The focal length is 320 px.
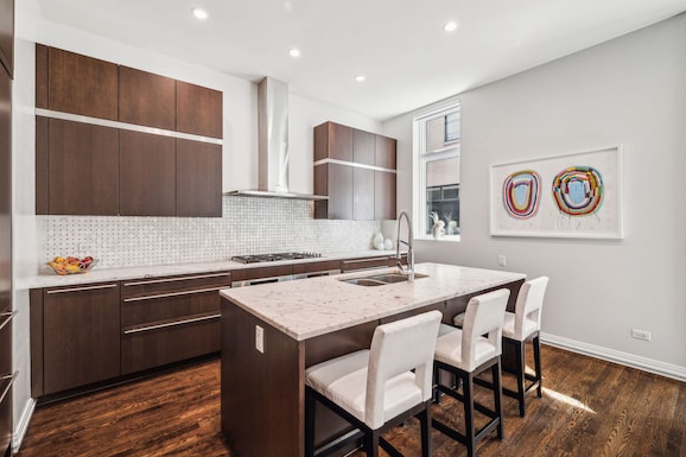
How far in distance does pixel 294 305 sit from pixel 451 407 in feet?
4.76

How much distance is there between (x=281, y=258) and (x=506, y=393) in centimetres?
248

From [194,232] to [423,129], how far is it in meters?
3.57

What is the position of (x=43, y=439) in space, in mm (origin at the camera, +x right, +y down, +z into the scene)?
(-1796, 1265, 1922)

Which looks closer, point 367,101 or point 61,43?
point 61,43

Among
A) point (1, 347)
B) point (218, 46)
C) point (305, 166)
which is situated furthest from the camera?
point (305, 166)

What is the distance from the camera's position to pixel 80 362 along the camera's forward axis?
7.78ft

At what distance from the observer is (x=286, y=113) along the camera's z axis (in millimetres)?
3932

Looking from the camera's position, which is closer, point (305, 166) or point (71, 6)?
point (71, 6)

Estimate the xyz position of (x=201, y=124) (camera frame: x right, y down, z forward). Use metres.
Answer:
(-1.41, -1.04, 3.16)

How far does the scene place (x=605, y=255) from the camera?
310 centimetres

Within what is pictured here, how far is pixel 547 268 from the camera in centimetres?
348

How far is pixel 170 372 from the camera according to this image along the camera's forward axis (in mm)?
2821

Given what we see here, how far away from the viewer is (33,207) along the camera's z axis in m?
2.32

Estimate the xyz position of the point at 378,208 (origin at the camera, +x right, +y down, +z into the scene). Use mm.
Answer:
(530, -309, 4902)

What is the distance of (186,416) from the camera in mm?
2172

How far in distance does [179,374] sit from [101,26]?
3.10m

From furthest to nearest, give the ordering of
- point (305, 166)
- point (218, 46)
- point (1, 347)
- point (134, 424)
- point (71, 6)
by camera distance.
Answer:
point (305, 166), point (218, 46), point (71, 6), point (134, 424), point (1, 347)

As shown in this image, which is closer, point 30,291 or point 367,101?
point 30,291

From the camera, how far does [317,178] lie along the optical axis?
4.50m

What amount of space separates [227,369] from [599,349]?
11.2 feet

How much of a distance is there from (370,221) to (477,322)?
369 cm

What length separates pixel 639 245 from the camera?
2.91m
